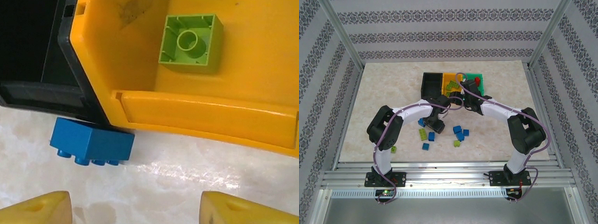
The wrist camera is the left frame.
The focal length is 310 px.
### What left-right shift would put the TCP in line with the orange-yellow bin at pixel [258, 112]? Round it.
5 centimetres to the right.

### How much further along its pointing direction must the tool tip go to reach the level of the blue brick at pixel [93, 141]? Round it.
8 centimetres.

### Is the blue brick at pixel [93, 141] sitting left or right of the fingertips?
Left.

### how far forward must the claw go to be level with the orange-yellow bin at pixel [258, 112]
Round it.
5 centimetres.

